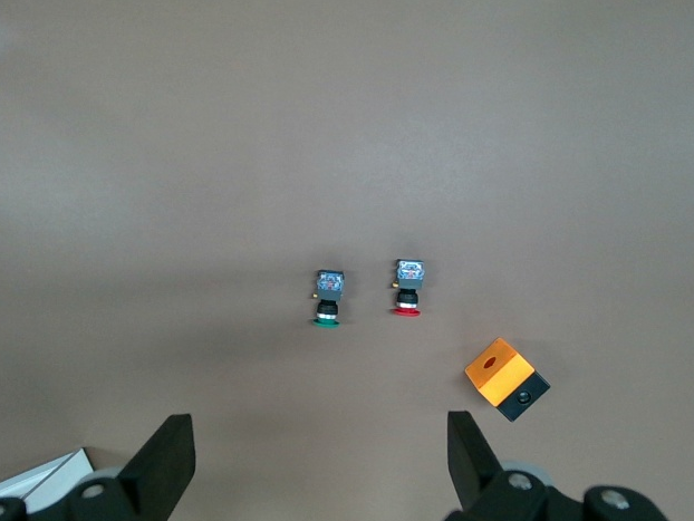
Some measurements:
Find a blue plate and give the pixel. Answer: Blue plate not visible.
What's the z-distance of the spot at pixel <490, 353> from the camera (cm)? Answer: 61.1
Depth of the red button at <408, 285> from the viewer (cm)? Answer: 59.1
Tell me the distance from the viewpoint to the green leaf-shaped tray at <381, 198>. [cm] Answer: Not in view.
